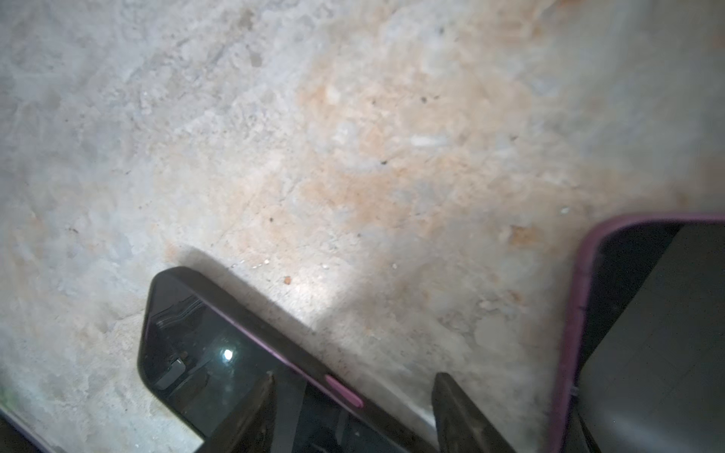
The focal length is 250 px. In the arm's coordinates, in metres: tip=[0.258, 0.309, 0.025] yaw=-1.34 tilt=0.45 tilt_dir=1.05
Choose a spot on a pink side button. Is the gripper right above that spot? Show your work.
Pink side button: pixel (343, 388)
Going straight down, the gripper lands at: (356, 370)
Offset right in the picture: about -0.004 m
Offset up in the picture: about -0.004 m
Picture right, in the arm's axes = (cos(yaw), sin(yaw)) = (cos(-1.34), sin(-1.34)) = (0.229, -0.973)
Picture up, in the arm's axes = (-sin(yaw), cos(yaw)) = (0.973, 0.229)
Move = offset right * picture right + offset up * picture up = -0.004 * (0.229, -0.973) + (-0.004) * (0.973, 0.229) = (-0.005, 0.003) m
New position = tip + move = (0.258, 0.309) + (-0.005, 0.003) = (0.253, 0.312) m
Length of the move = sqrt((-0.005)^2 + 0.003^2) = 0.006 m
Lined up (within 0.02 m)? 0.006 < 0.02, so yes
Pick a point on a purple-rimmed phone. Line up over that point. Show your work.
Purple-rimmed phone: pixel (628, 333)
Going straight down, the gripper lands at: (356, 370)
Offset right in the picture: about 0.078 m
Offset up in the picture: about 0.034 m
Picture right, in the arm's axes = (cos(yaw), sin(yaw)) = (cos(-1.34), sin(-1.34)) = (0.229, -0.973)
Picture up, in the arm's axes = (-sin(yaw), cos(yaw)) = (0.973, 0.229)
Move = offset right * picture right + offset up * picture up = 0.078 * (0.229, -0.973) + 0.034 * (0.973, 0.229) = (0.051, -0.068) m
New position = tip + move = (0.258, 0.309) + (0.051, -0.068) = (0.309, 0.241) m
Length of the move = sqrt(0.051^2 + (-0.068)^2) = 0.085 m
Lined up before the move (within 0.02 m)? 0.085 >= 0.02, so no
